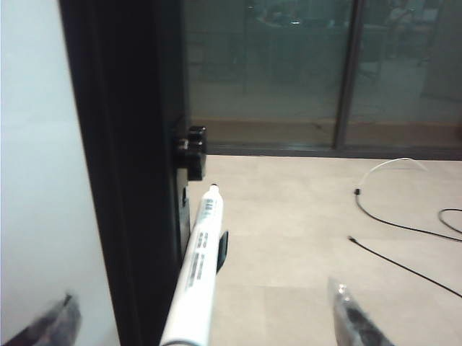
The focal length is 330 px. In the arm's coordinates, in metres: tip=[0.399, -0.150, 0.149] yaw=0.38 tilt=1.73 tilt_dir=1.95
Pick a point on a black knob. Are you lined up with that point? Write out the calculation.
Black knob: at (191, 151)
Going straight down, the gripper lands at: (205, 339)
Error right in the image: about -0.009 m
Error up in the image: about 0.043 m
Image right, in the arm's axes = (cos(yaw), sin(yaw)) = (cos(0.38), sin(0.38)) = (0.929, 0.371)
Image up, in the arm's axes = (-sin(yaw), cos(yaw)) = (-0.371, 0.929)
Move = error right * image right + error up * image up = -0.009 * (0.929, 0.371) + 0.043 * (-0.371, 0.929) = (-0.024, 0.037) m
Goal = tip + move = (0.399, -0.150) + (-0.024, 0.037) = (0.375, -0.113) m
Length of the move = sqrt((-0.024)^2 + 0.037^2) = 0.044 m
Lined up (within 0.02 m)? 0.044 >= 0.02, so no
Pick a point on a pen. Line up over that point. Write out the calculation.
Pen: at (201, 267)
Going straight down, the gripper lands at: (205, 339)
Error right in the image: about -0.005 m
Error up in the image: about 0.033 m
Image right, in the arm's axes = (cos(yaw), sin(yaw)) = (cos(0.38), sin(0.38)) = (0.929, 0.371)
Image up, in the arm's axes = (-sin(yaw), cos(yaw)) = (-0.371, 0.929)
Move = error right * image right + error up * image up = -0.005 * (0.929, 0.371) + 0.033 * (-0.371, 0.929) = (-0.017, 0.029) m
Goal = tip + move = (0.399, -0.150) + (-0.017, 0.029) = (0.382, -0.121) m
Length of the move = sqrt((-0.017)^2 + 0.029^2) = 0.034 m
Lined up already (within 0.02 m)? 0.034 >= 0.02, so no
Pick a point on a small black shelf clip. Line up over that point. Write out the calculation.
Small black shelf clip: at (222, 249)
Going straight down, the gripper lands at: (205, 339)
Error right in the image: about 0.003 m
Error up in the image: about 0.053 m
Image right, in the arm's axes = (cos(yaw), sin(yaw)) = (cos(0.38), sin(0.38)) = (0.929, 0.371)
Image up, in the arm's axes = (-sin(yaw), cos(yaw)) = (-0.371, 0.929)
Move = error right * image right + error up * image up = 0.003 * (0.929, 0.371) + 0.053 * (-0.371, 0.929) = (-0.017, 0.050) m
Goal = tip + move = (0.399, -0.150) + (-0.017, 0.050) = (0.382, -0.100) m
Length of the move = sqrt((-0.017)^2 + 0.050^2) = 0.053 m
Lined up already (within 0.02 m)? 0.053 >= 0.02, so no
